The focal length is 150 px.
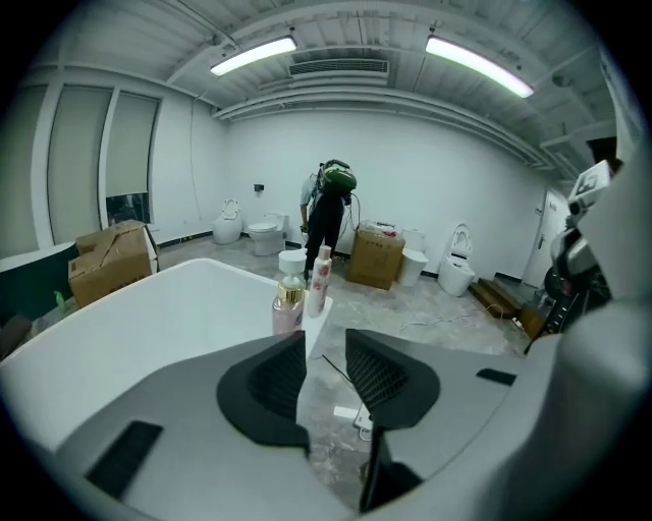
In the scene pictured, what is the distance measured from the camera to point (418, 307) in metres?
1.537

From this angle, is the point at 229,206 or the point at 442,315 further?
the point at 229,206

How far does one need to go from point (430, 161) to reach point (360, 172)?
106.7cm

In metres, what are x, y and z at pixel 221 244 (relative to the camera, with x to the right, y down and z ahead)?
(-1.812, -0.254, 2.387)

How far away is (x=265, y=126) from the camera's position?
2146 mm

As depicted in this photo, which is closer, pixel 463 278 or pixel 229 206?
pixel 463 278

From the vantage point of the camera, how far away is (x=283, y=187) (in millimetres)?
2418

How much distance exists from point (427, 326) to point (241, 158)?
3.844 meters

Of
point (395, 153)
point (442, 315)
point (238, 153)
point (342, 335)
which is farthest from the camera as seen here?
point (238, 153)

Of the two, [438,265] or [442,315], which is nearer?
[442,315]

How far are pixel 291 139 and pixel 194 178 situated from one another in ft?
6.178

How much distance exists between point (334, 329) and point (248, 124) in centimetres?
365.1

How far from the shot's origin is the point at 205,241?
2.396m

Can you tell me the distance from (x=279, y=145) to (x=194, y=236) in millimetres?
2296

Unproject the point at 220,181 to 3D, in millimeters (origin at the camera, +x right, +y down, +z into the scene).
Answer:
(-2166, -1610, 2624)

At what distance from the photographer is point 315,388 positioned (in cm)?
69.1

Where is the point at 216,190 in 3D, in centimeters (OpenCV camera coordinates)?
(-221.4, -139.8, 259.8)

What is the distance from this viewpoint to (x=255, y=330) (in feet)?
1.867

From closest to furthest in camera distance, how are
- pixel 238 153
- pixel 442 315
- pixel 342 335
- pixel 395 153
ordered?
pixel 342 335 < pixel 442 315 < pixel 395 153 < pixel 238 153

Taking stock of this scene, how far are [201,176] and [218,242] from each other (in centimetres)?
132.8

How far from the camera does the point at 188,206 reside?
2.148m

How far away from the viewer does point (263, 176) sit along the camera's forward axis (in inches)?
96.02

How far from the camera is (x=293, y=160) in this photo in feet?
7.337
